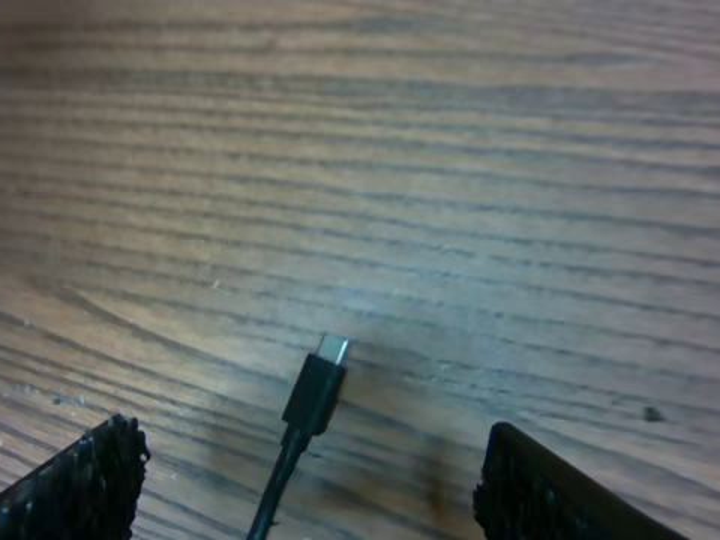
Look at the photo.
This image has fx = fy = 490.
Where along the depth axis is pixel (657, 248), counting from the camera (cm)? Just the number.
14.8
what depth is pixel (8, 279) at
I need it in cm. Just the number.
14.9
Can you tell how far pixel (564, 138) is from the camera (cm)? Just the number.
15.7
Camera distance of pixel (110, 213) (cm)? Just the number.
15.4
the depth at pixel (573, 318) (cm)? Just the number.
14.3
